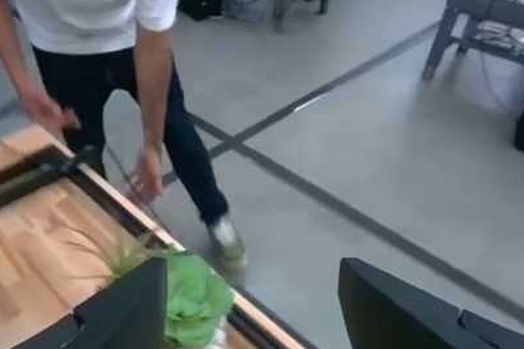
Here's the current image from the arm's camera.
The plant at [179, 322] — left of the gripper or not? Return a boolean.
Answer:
True
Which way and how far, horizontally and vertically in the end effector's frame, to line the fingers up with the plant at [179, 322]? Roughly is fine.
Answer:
Left by 5 centimeters, down by 18 centimeters
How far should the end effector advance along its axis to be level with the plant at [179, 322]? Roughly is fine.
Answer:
23 centimeters
